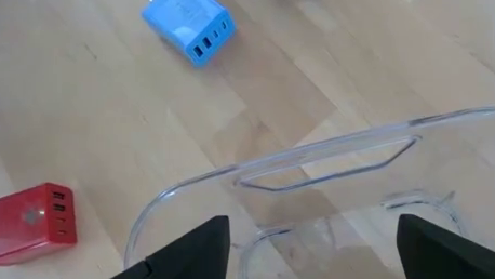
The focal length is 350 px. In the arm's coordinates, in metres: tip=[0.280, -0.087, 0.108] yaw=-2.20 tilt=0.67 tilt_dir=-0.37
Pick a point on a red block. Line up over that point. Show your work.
Red block: pixel (25, 228)
Going straight down, the gripper lands at: (340, 253)
Error right in the picture ≈ -0.213 m
Error up in the picture ≈ 0.017 m
Picture right, in the arm's axes = (cos(yaw), sin(yaw)) = (cos(-2.20), sin(-2.20)) = (-0.589, -0.808)
Picture up, in the arm's axes = (-sin(yaw), cos(yaw)) = (0.808, -0.589)
Move = error right * picture right + error up * picture up = -0.213 * (-0.589, -0.808) + 0.017 * (0.808, -0.589) = (0.139, 0.162) m
Target = tip + move = (0.280, -0.087) + (0.139, 0.162) = (0.419, 0.075) m
Distance to move = sqrt(0.139^2 + 0.162^2) = 0.213 m
Lined up before the move (within 0.02 m)? 0.213 >= 0.02, so no
